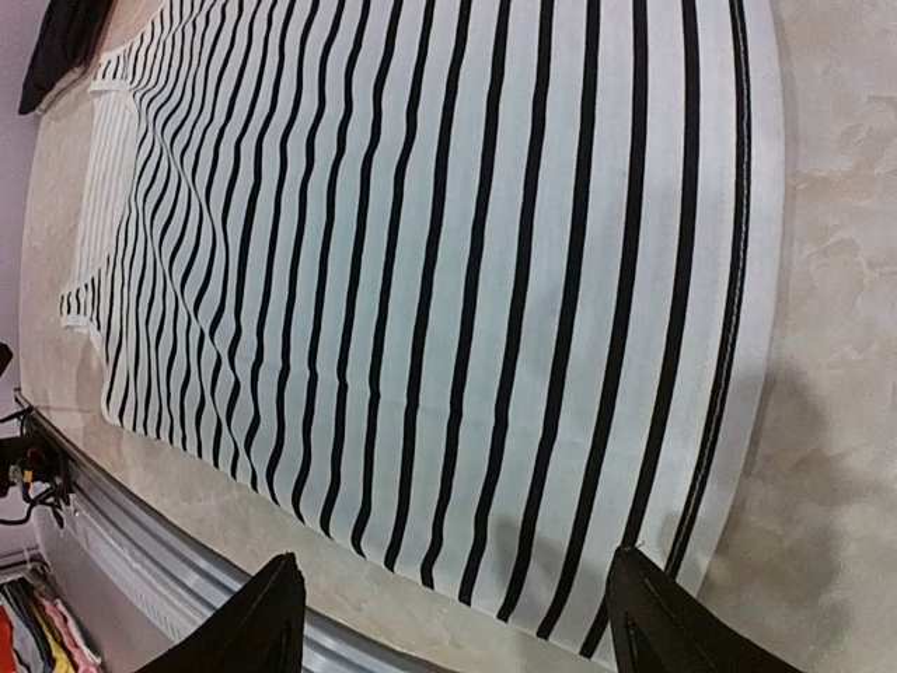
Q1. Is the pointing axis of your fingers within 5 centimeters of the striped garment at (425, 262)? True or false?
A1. True.

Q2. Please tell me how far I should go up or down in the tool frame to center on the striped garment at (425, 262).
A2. Move the gripper 35 millimeters up.

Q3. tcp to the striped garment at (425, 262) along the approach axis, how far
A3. The striped garment at (425, 262): 116 millimeters.

